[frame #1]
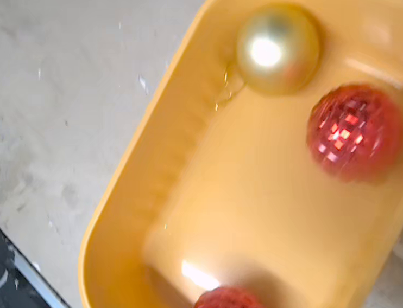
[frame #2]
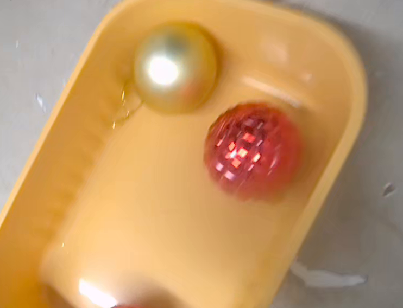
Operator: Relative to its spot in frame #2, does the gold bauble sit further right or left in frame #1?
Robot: right
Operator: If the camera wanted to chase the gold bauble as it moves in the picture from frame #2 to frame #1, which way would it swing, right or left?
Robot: right
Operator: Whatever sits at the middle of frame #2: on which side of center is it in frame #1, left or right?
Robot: right
